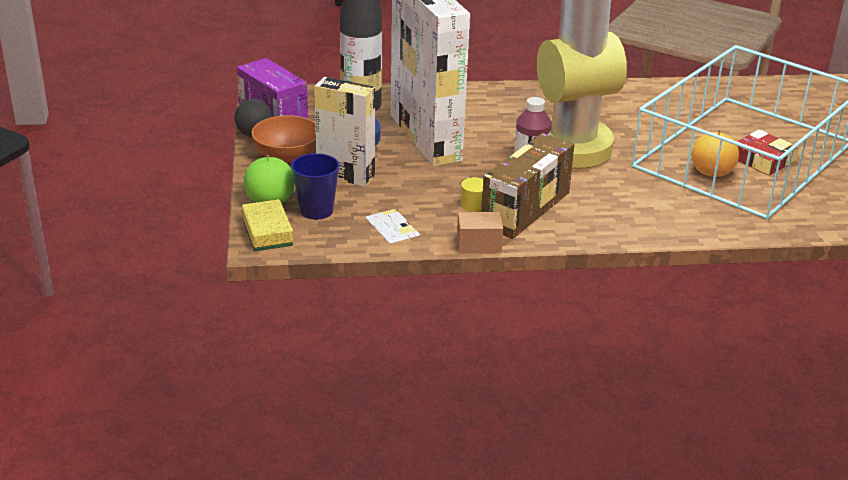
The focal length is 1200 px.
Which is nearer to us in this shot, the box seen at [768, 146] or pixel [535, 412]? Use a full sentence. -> For the box seen at [768, 146] versus pixel [535, 412], closer to the camera is the box seen at [768, 146].
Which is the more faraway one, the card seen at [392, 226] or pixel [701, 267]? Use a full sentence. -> Between the card seen at [392, 226] and pixel [701, 267], the object deeper in the scene is pixel [701, 267].
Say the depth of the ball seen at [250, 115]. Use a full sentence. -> Relative to the camera, the ball seen at [250, 115] sits at a depth of 2.09 m.
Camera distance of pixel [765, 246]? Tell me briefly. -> The distance between the lens and pixel [765, 246] is 1.88 m.
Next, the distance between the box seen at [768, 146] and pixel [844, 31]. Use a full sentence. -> Between the box seen at [768, 146] and pixel [844, 31], the distance is 1.59 m.
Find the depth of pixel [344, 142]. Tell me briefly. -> In camera coordinates, pixel [344, 142] has a depth of 1.97 m.
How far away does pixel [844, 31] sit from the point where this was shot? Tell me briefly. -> Pixel [844, 31] is at a depth of 3.49 m.
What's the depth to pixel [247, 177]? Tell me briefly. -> The distance between the lens and pixel [247, 177] is 1.91 m.
